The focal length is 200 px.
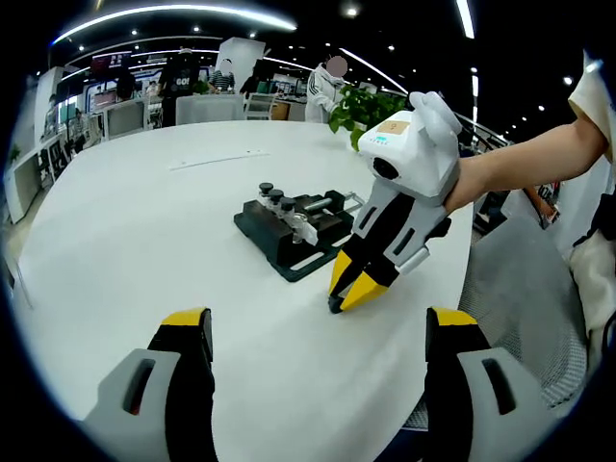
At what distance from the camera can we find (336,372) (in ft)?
0.455

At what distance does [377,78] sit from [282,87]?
2613 mm

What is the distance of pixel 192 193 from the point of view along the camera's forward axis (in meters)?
0.315

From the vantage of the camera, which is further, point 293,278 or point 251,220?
point 251,220

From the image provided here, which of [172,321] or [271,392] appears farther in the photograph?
[271,392]

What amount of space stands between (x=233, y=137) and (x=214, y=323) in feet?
2.309

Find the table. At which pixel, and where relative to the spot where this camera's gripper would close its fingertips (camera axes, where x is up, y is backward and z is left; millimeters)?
(143,241), offset (35, -83, 234)

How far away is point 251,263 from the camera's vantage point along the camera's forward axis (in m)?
0.225

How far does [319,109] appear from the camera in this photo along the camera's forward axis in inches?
58.92

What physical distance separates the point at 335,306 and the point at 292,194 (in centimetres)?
24.6

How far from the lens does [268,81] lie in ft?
10.445

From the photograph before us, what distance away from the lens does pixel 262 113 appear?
2.846 meters

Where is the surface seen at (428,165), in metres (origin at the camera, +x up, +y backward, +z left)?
(0.040, -0.121, -0.078)

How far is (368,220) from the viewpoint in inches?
7.92

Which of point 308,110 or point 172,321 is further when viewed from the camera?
point 308,110

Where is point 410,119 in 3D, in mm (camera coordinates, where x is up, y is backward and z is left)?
(74, -120, -67)

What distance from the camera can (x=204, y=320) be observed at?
8.9cm

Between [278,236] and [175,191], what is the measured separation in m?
0.256
